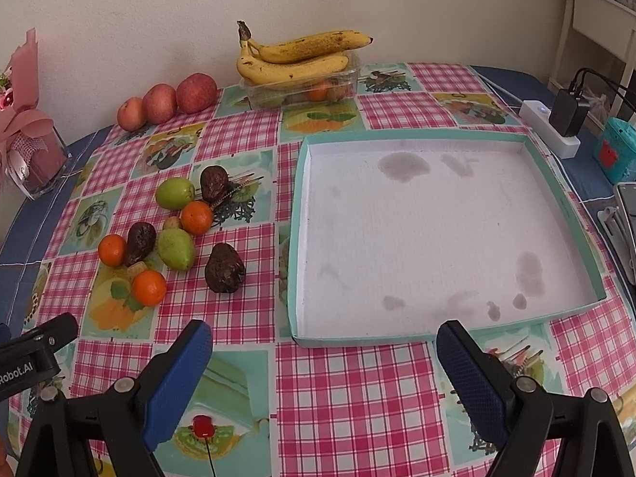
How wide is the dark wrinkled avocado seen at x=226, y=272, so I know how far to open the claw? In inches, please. 1.4 inches
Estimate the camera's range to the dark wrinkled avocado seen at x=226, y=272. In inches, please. 9.3 inches
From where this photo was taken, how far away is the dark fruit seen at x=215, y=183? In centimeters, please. 31.7 centimeters
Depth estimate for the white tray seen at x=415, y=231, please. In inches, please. 10.7 inches
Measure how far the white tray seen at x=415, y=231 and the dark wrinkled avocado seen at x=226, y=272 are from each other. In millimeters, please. 176 millimeters
